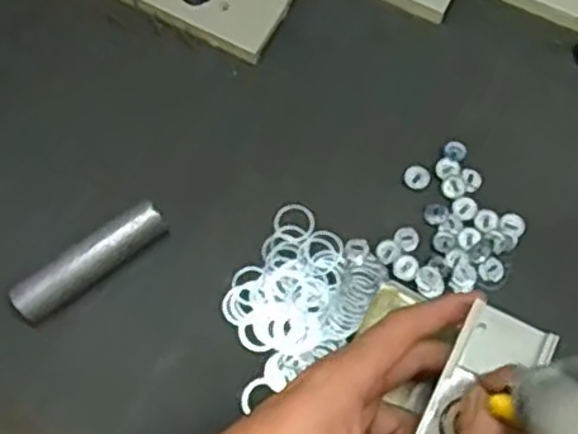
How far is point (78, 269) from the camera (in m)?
0.441
